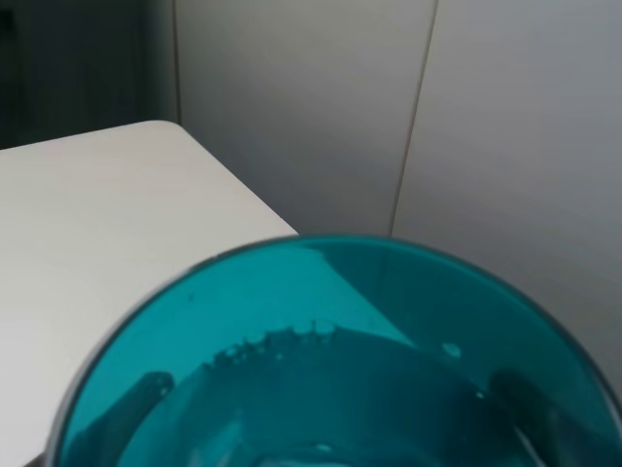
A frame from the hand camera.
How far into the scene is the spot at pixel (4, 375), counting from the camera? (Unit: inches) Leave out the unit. 12.6
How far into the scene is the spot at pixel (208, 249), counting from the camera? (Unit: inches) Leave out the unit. 16.1
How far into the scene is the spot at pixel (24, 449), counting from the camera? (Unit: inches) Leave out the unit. 11.4
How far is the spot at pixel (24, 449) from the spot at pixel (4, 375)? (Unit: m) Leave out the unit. 0.050
